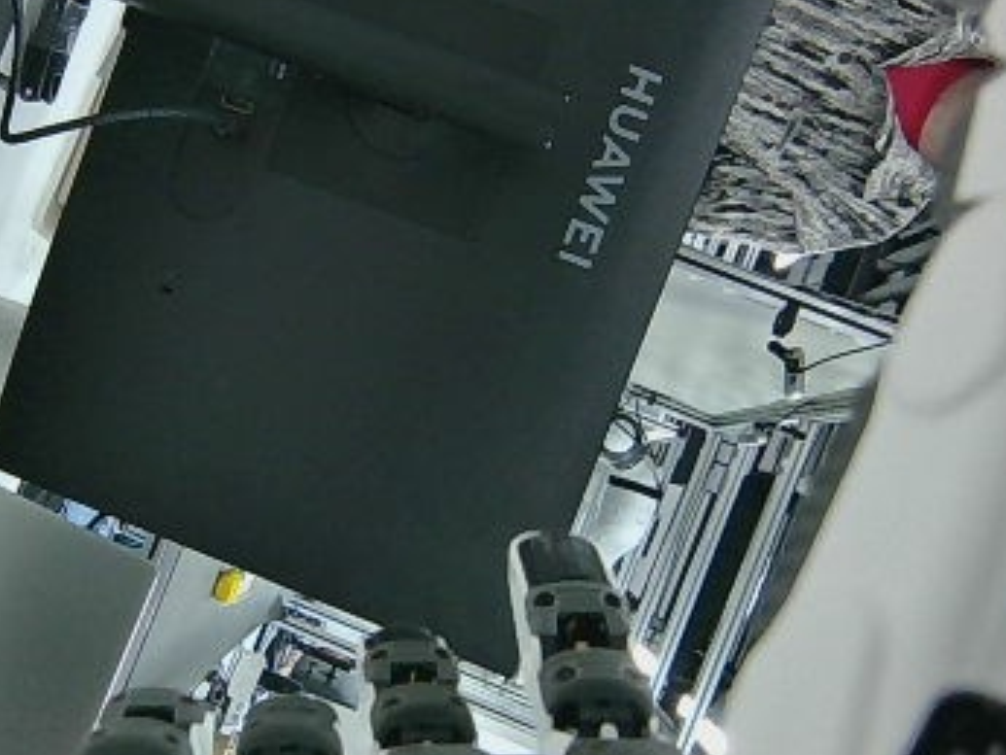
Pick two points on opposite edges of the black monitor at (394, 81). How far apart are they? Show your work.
Physical size ≈ 27.0 cm
Opposite edges: (193, 4), (694, 196)
Size in pixels = √((694 - 193)² + (196 - 4)²) = 537 px
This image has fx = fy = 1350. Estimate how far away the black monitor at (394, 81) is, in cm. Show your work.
Distance = focal length · physical size / size in pixels = 1350 · 27.0 / 537 = 67.9 cm
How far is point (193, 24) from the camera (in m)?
0.647
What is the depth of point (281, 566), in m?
0.720
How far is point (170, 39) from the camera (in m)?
0.727
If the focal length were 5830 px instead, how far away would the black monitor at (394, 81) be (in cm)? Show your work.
Distance = focal length · physical size / size in pixels = 5830 · 27.0 / 537 = 293.1 cm
